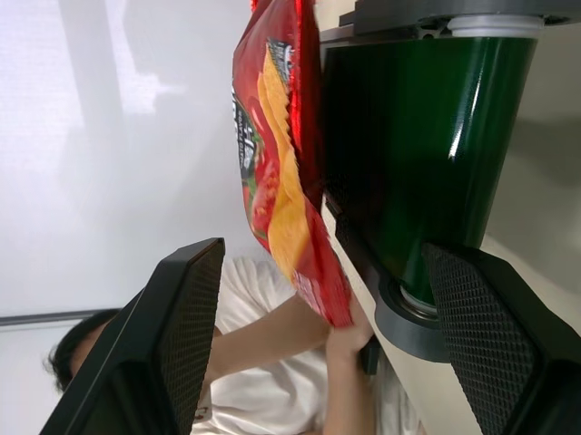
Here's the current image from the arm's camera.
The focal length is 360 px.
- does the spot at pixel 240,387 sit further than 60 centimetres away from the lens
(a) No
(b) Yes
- (b) Yes
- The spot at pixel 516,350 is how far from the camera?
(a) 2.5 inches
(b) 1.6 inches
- (a) 2.5 inches
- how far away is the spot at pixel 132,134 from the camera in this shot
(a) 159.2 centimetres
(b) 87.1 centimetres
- (b) 87.1 centimetres
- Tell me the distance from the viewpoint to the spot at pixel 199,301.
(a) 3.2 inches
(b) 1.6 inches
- (a) 3.2 inches
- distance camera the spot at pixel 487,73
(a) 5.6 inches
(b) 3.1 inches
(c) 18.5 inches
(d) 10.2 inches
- (b) 3.1 inches
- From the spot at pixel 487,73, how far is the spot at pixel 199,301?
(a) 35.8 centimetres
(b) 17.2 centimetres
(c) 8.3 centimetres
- (c) 8.3 centimetres
